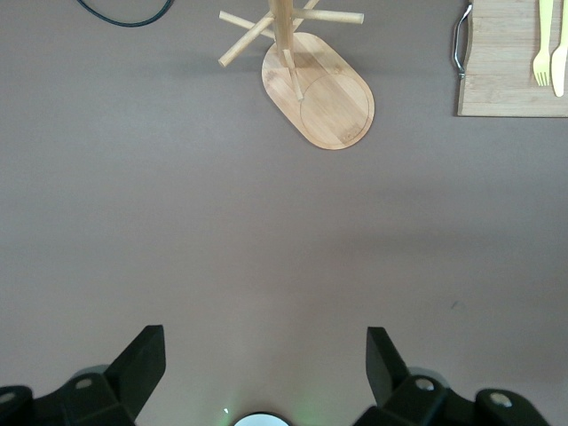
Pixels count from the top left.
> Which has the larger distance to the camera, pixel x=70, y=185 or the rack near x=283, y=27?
Pixel x=70, y=185
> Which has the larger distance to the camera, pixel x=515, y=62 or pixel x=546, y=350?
Pixel x=546, y=350
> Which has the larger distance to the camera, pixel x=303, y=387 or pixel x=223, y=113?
Pixel x=303, y=387
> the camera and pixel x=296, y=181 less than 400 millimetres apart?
Nope
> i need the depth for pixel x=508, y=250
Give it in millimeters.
About 651 millimetres
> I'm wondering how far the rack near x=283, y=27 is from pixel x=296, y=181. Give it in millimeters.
About 285 millimetres
